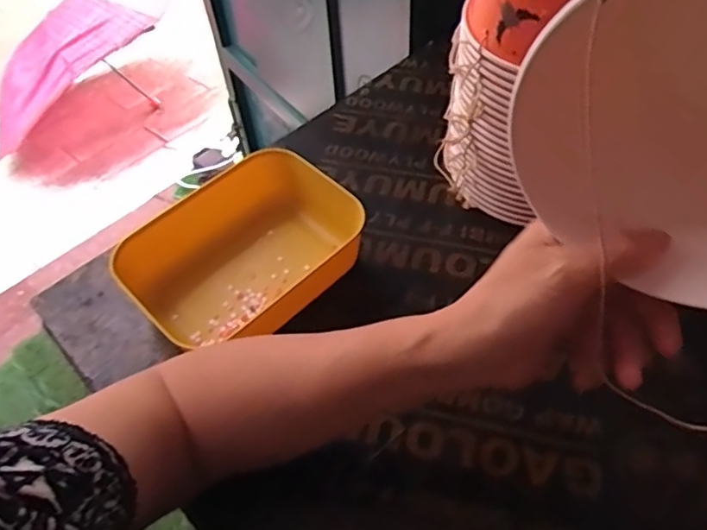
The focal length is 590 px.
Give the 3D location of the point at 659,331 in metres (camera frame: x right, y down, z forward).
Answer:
(0.157, 0.034, 0.300)

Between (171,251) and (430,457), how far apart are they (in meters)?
0.279

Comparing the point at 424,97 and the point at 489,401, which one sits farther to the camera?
the point at 424,97

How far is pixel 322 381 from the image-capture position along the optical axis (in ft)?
1.103

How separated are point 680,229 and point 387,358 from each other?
163mm

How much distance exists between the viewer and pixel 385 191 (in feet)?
1.934

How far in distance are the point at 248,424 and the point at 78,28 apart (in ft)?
6.918

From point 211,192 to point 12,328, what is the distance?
1357mm

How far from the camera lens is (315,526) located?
1.332 feet

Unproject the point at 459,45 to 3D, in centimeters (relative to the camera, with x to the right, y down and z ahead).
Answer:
(8.9, -18.3, 48.9)

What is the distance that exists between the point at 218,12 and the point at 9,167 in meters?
1.682

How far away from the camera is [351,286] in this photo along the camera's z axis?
53.0cm

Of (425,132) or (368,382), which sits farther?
(425,132)

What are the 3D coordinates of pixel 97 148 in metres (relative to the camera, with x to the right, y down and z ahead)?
(-1.053, -0.479, 2.434)

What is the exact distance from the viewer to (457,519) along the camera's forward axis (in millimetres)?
404

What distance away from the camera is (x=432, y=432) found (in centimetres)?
43.9

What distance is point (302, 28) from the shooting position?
3.259ft

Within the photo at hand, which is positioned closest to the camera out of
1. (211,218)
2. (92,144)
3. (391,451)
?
(391,451)

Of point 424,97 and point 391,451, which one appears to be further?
point 424,97

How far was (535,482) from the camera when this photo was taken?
41.3 cm

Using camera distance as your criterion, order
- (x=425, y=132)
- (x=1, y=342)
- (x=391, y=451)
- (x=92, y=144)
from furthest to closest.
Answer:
1. (x=92, y=144)
2. (x=1, y=342)
3. (x=425, y=132)
4. (x=391, y=451)

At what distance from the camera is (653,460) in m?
0.413

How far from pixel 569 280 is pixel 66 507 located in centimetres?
25.2
